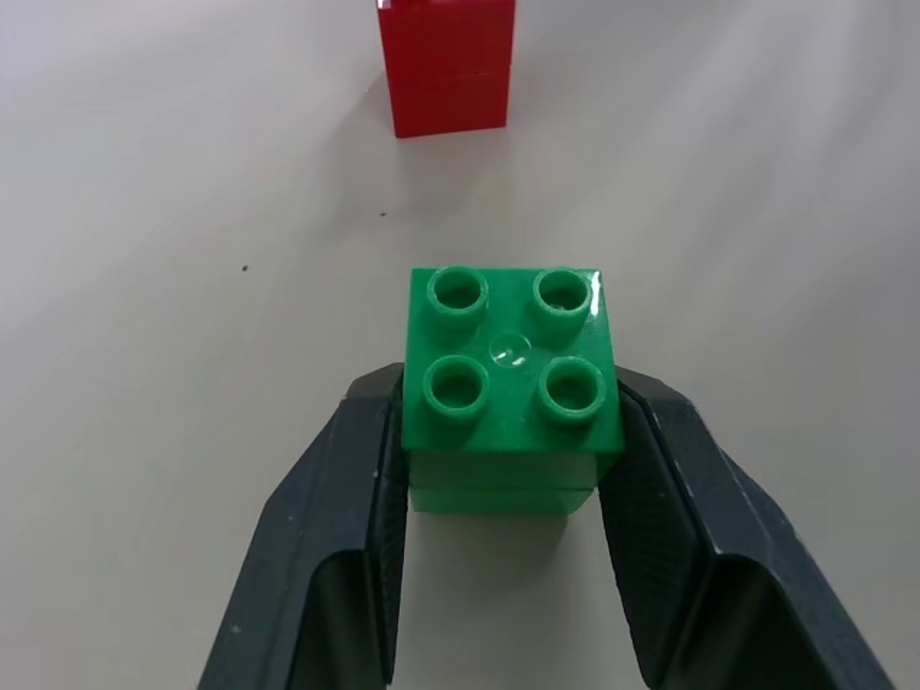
Tell me the width of the green cube at (512, 430) in the real world. (in meters) Use a full sentence.
Answer: The physical width of the green cube at (512, 430) comes out to 0.030 metres.
Distance of the green cube at (512, 430) from the lens? (in meters) Use a full sentence.
Answer: From where the picture was taken, the green cube at (512, 430) is about 0.077 metres away.
